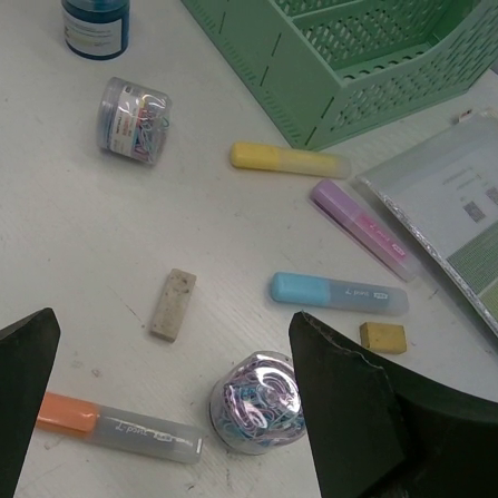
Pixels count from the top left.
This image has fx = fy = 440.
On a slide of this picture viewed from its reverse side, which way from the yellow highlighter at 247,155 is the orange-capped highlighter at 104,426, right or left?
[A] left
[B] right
B
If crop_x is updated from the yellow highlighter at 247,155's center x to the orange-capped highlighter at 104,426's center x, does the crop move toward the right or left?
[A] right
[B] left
B
